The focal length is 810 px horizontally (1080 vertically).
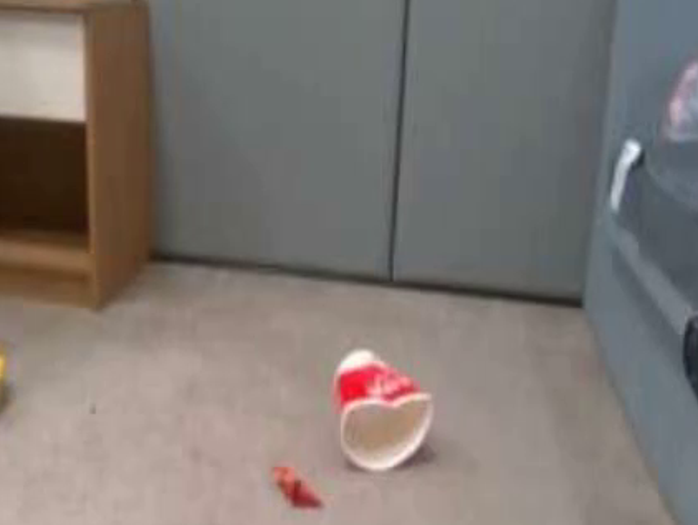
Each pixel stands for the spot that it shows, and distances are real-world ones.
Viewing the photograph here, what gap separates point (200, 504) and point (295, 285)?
2.480 ft

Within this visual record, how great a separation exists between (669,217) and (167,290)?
3.062ft

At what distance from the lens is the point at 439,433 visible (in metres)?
1.188

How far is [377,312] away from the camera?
1.598 meters

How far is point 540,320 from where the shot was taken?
1627 millimetres

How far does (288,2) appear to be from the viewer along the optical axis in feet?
5.500

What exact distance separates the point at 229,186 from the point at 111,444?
77.0 cm

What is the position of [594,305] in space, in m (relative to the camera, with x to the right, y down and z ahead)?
(0.421, 0.058, 1.464)

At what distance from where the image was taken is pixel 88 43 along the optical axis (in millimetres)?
1390

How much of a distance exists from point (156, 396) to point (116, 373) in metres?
0.098

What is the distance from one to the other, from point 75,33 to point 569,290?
1078 mm

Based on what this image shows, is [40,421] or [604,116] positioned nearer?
[40,421]

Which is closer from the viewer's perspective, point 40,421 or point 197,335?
point 40,421

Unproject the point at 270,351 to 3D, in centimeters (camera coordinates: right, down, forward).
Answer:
(-14.3, 11.6, 138.5)

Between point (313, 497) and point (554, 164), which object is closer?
point (313, 497)

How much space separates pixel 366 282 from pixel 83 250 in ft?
1.983

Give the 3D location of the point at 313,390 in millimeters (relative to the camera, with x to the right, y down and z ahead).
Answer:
(-63, 151, 1271)

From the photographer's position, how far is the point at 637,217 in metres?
1.223

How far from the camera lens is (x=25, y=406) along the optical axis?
1.129 meters

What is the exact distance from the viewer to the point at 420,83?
170.0cm

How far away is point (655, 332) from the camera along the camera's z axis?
1.131 m
